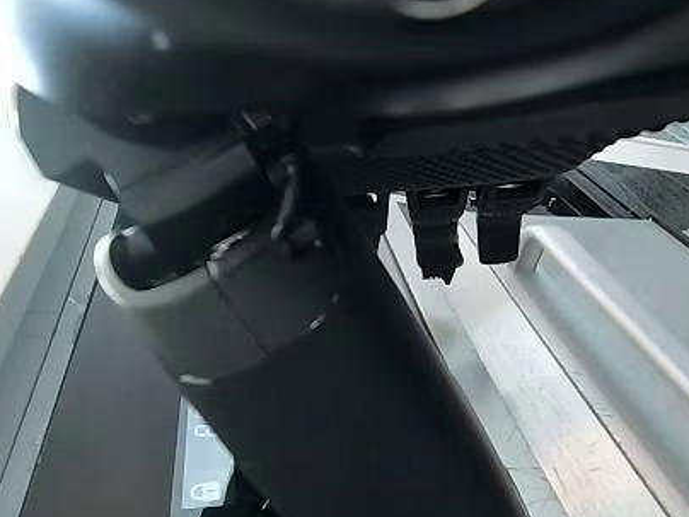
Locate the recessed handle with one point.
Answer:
(636,393)

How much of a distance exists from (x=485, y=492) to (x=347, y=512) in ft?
0.071

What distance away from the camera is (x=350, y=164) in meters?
0.069

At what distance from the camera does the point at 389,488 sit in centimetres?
6.8

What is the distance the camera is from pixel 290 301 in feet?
0.196

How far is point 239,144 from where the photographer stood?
0.060 meters

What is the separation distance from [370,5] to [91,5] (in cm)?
2.5

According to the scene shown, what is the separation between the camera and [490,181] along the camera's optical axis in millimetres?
82

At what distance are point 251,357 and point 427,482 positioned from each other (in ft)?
0.103

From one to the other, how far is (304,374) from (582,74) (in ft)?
0.144

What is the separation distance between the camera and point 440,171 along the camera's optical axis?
74 mm

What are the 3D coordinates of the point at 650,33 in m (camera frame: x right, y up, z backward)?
(0.029, 0.021, -0.050)

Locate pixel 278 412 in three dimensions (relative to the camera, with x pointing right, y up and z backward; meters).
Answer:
(-0.008, -0.019, -0.062)

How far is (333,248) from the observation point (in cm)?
6.1

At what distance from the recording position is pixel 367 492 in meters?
0.068
